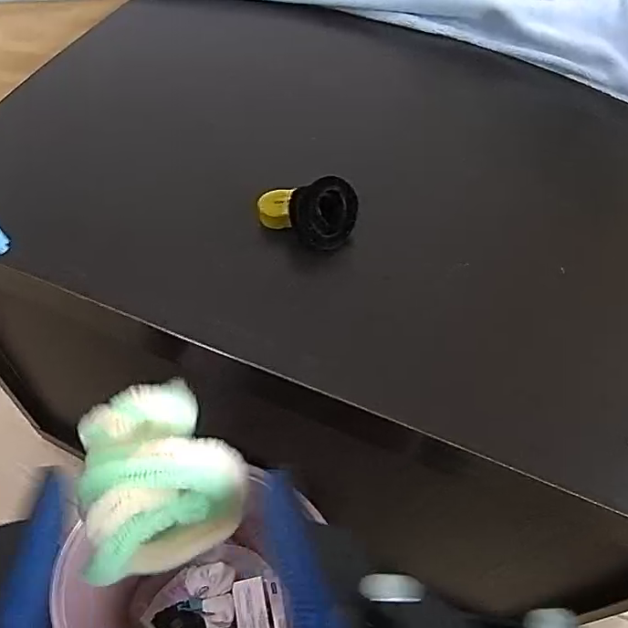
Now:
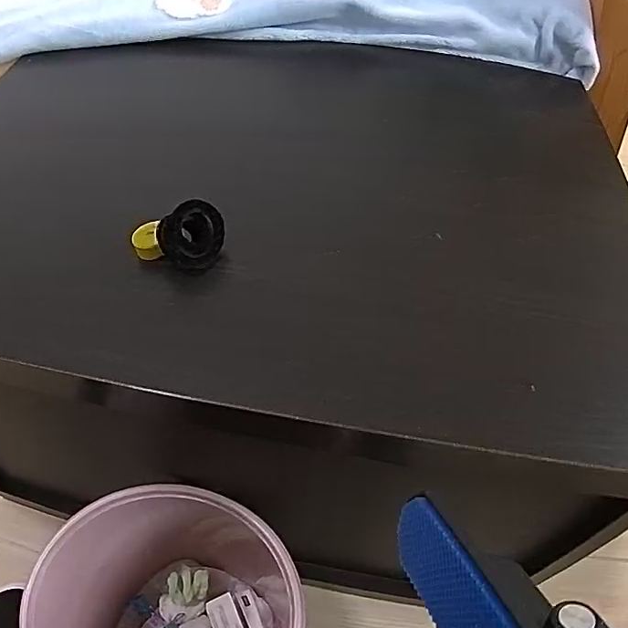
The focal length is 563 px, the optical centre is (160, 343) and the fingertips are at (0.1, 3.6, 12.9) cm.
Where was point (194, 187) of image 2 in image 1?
[331, 164]
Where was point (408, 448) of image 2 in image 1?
[473, 466]
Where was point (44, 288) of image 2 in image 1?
[154, 237]
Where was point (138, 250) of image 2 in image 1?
[263, 217]
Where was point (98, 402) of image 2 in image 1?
[169, 358]
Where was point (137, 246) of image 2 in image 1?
[263, 212]
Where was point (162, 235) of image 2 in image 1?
[294, 207]
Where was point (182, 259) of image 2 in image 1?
[312, 236]
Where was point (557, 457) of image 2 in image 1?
[626, 512]
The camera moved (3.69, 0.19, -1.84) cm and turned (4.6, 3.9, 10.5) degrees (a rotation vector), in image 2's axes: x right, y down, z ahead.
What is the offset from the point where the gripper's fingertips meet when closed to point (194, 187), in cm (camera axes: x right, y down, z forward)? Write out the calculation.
Match in image 1: (331, 164)
Lens distortion: too large to triangulate
Depth by eye ≈ 35.9 cm
Right of the camera ≈ 2.2 cm
Down from the camera ≈ -10.2 cm
Offset = (right, down, depth) − fingertips = (2.2, -10.2, 35.9) − (0.1, 3.6, 12.9) = (2.1, -13.8, 23.0) cm
Would closing now pinch that exact spot? no
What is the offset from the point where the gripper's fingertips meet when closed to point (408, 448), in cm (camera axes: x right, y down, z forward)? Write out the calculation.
Match in image 1: (473, 466)
Lens distortion: too large to triangulate
Depth by eye ≈ 23.5 cm
Right of the camera ≈ 11.2 cm
Down from the camera ≈ 4.8 cm
Offset = (right, down, depth) − fingertips = (11.2, 4.8, 23.5) − (0.1, 3.6, 12.9) = (11.1, 1.2, 10.6) cm
Would closing now pinch that exact spot? no
